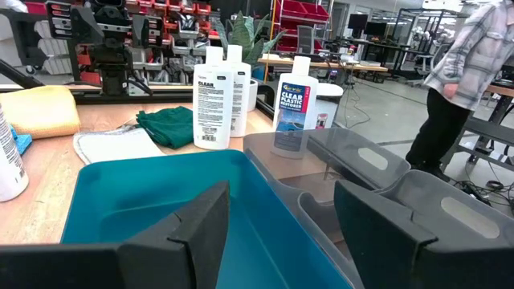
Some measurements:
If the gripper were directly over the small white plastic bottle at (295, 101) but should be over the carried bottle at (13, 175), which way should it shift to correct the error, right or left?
left

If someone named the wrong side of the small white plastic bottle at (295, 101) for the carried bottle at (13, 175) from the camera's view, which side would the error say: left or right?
right

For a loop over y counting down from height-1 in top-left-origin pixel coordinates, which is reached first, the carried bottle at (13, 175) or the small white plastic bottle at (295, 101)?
the carried bottle

